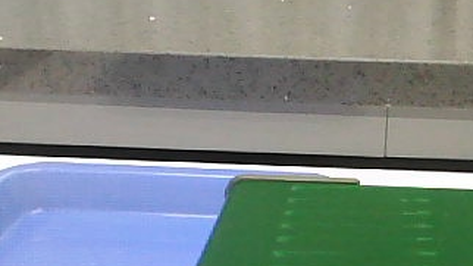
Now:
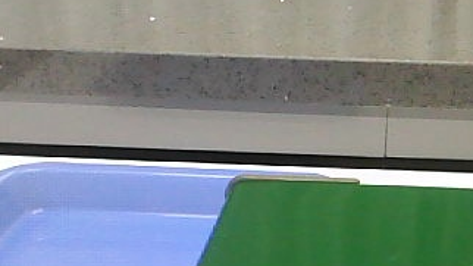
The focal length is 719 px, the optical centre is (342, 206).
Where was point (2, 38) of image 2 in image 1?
[1, 38]
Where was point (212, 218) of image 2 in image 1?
[212, 218]
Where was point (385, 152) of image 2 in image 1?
[385, 151]
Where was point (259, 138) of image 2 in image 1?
[259, 138]
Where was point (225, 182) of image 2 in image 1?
[225, 182]
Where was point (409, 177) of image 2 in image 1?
[409, 177]
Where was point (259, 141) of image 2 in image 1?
[259, 141]
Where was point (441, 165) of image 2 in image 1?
[441, 165]
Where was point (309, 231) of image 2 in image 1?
[309, 231]
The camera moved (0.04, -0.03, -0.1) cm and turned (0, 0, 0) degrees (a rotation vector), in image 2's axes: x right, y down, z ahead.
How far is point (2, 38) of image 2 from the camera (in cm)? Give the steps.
In image 1: (1, 38)
Lens distortion: small
With the camera's turn undone = (1, 38) rotated by (0, 0, 0) degrees = (1, 38)
Parallax in x = 1 − 2 = -1 px, too small to triangulate
Depth ≈ 60.0 cm
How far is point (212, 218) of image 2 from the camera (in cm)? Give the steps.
In image 1: (212, 218)
Lens distortion: small
With the camera's turn undone = (212, 218) rotated by (0, 0, 0) degrees = (212, 218)
Parallax in x = 212 − 212 = 0 px, too small to triangulate
Depth ≈ 52.9 cm
